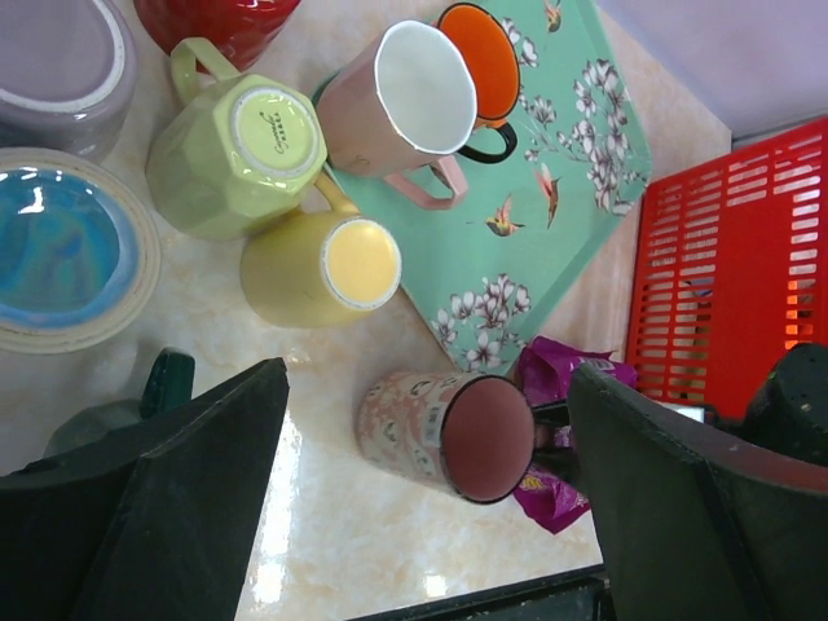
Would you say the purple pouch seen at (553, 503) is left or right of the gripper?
I'd say right.

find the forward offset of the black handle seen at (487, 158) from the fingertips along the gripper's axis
About 31.0cm, forward only.

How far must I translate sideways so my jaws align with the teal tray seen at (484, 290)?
Approximately 6.0cm to the right.

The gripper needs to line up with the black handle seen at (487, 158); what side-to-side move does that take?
About 5.5cm to the right.

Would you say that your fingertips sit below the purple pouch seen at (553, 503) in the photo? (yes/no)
No.

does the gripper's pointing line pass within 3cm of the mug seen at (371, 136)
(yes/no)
no

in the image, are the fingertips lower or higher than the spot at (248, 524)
The fingertips are higher in the image.

